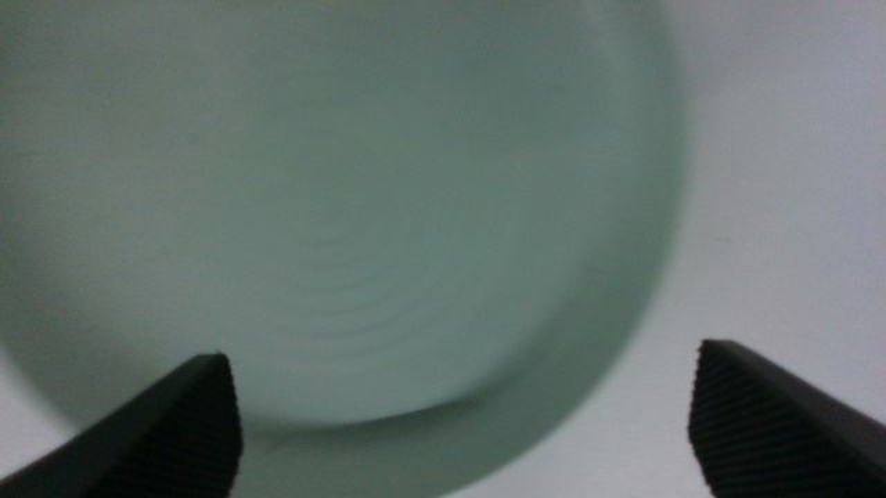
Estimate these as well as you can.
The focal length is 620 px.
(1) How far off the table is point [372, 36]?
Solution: Its height is 0.000 metres.
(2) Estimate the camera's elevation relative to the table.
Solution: It's 0.176 metres up.
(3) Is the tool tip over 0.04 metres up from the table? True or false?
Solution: true
